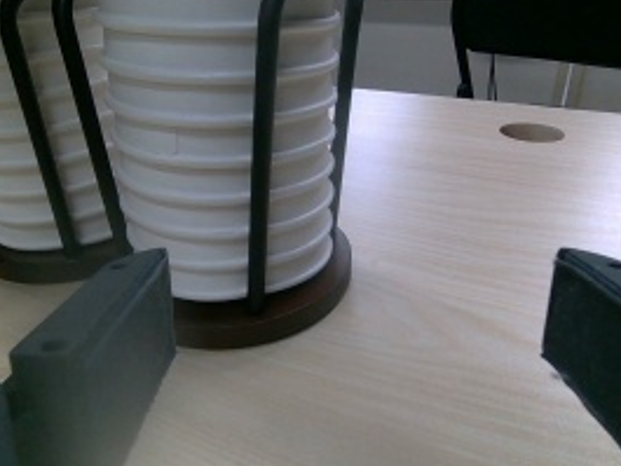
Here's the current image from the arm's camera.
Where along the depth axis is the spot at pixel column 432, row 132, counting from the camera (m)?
About 0.416 m

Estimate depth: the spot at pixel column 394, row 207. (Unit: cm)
About 30.0 cm

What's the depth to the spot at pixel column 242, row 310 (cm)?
About 19.7 cm

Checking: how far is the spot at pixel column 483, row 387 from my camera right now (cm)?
About 17.5 cm

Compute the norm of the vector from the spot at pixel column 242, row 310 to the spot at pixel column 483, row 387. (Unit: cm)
About 9.2 cm

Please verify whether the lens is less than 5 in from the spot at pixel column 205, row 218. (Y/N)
N

